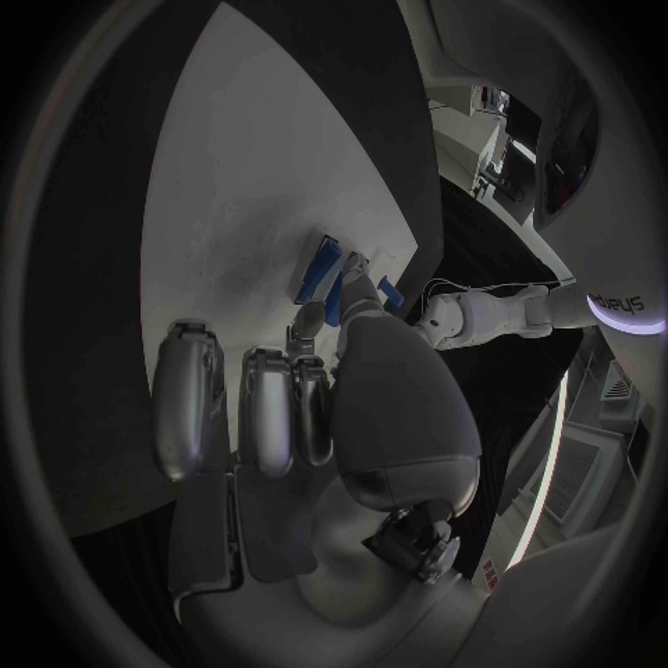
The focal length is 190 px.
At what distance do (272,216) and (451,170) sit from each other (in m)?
1.661

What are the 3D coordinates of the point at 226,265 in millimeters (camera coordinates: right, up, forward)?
(-75, 40, 122)

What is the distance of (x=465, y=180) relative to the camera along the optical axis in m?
1.045

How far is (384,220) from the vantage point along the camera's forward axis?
23.2 centimetres

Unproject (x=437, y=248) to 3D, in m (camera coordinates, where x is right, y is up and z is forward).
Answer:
(0.348, 0.217, 0.521)

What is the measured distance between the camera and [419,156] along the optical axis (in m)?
0.200

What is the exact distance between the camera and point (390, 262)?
0.319 metres

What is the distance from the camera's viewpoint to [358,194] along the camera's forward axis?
17.1 cm

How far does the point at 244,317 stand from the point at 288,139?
12.5 cm

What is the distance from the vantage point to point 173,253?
89 millimetres

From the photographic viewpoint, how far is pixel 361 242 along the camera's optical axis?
0.733ft

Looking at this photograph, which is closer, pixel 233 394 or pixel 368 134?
pixel 368 134

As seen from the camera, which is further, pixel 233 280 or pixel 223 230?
pixel 233 280

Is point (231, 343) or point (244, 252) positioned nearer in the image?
point (244, 252)

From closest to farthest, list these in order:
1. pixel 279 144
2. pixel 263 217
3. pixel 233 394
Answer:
pixel 279 144
pixel 263 217
pixel 233 394

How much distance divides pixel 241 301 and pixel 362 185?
5.86 inches

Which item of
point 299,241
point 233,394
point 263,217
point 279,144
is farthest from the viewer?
point 233,394

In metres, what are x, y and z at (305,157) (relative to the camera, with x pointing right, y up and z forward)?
(-0.017, 0.103, 0.115)

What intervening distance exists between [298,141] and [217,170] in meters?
0.057

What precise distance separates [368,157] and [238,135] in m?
0.125

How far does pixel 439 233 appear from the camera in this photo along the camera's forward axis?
0.445 metres

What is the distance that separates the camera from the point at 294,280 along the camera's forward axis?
18.4 cm

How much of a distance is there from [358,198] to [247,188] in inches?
4.63
